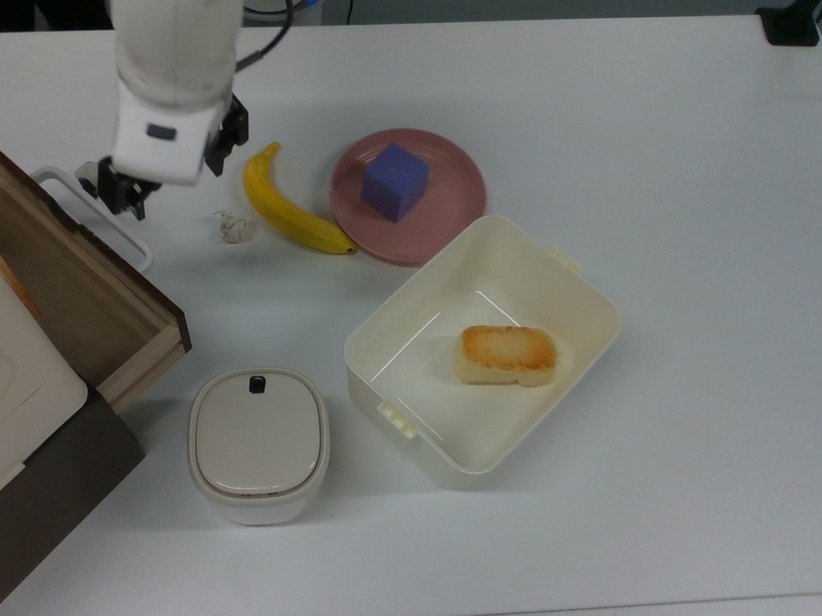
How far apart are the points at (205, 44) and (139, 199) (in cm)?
24.0
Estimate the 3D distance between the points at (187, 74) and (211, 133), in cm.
6.6
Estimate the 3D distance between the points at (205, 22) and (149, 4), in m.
0.035
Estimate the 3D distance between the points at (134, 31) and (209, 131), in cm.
10.1
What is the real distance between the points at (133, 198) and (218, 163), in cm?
9.9
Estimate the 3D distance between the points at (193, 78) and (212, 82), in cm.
1.9
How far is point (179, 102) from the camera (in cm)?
54.5
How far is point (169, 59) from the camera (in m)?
0.498
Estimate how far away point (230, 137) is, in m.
0.735
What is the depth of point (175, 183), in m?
0.568
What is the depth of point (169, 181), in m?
0.564
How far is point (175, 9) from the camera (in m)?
0.458
